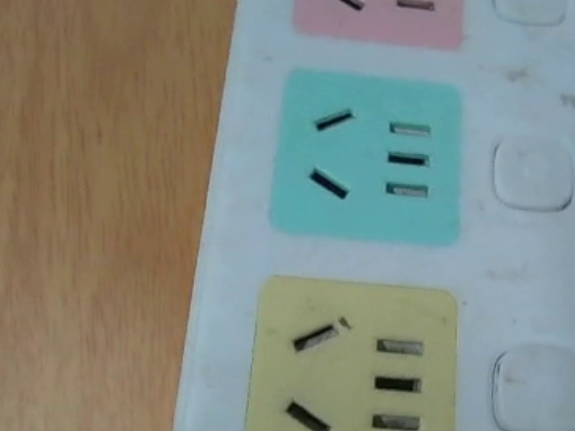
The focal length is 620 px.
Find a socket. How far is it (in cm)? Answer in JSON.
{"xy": [350, 398], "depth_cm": 10.0}
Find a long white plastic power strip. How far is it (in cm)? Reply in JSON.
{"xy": [407, 394], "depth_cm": 10.1}
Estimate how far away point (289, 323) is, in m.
0.103
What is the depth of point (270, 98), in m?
0.115
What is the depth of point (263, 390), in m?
0.099
